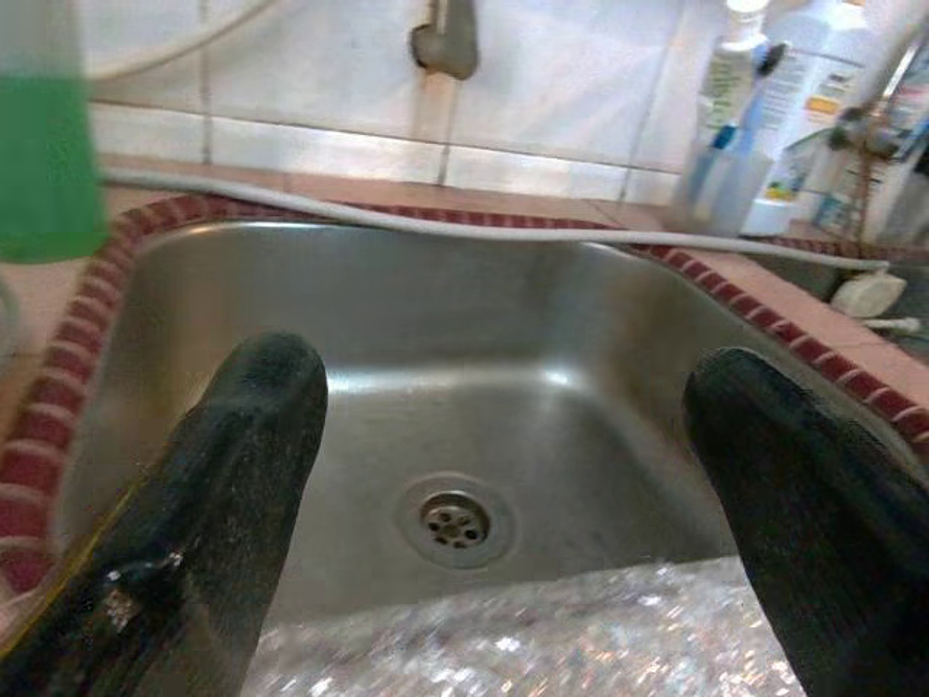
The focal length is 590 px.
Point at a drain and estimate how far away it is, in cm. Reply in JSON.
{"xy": [456, 522], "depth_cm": 41.5}
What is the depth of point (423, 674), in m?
0.124
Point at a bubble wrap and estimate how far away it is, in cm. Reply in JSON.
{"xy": [682, 630], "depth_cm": 14.1}
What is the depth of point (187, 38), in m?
0.389
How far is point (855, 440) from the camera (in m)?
0.070
